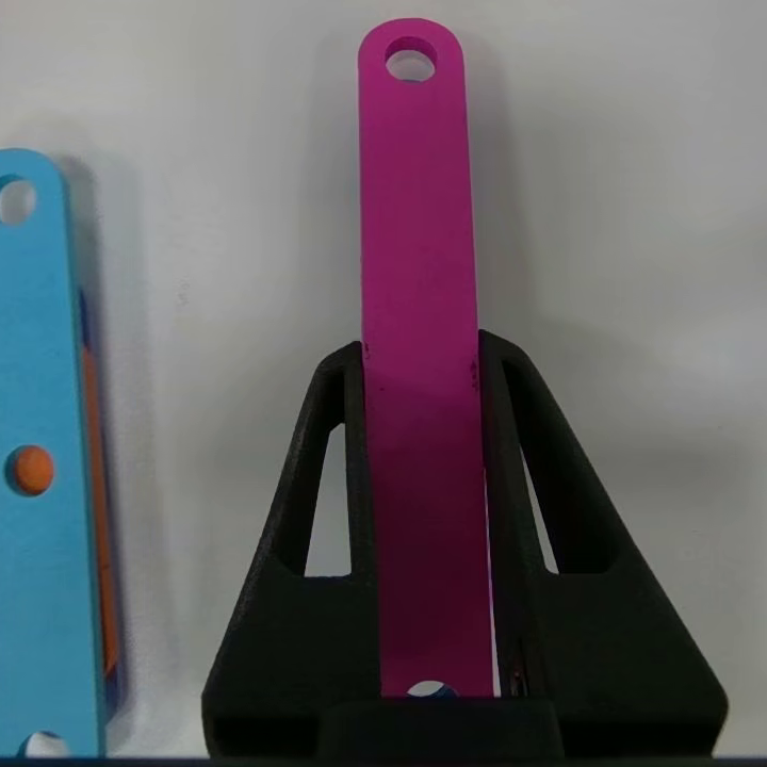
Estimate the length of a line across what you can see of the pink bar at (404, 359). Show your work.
True span ~ 2.0 cm
Edges: (362, 362), (479, 355)
Span in the image = sqrt((479 - 362)**2 + (362 - 355)**2) = 117 px
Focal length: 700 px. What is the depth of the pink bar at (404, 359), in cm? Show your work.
Depth = focal length * true span / span in the image = 700 * 2.0 / 117 = 12.0 cm
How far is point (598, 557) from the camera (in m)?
0.09
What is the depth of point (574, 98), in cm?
13.6
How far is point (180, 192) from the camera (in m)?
0.14
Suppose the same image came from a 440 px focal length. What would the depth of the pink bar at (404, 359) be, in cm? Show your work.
Depth = focal length * true span / span in the image = 440 * 2.0 / 117 = 7.5 cm
